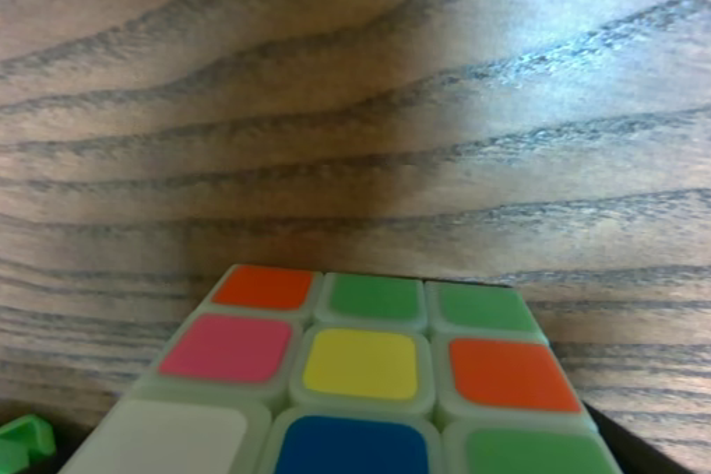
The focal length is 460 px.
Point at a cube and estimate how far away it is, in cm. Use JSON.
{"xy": [333, 449], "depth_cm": 5.1}
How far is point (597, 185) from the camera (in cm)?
8.0
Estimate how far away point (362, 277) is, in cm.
8.8
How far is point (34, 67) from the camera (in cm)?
7.9
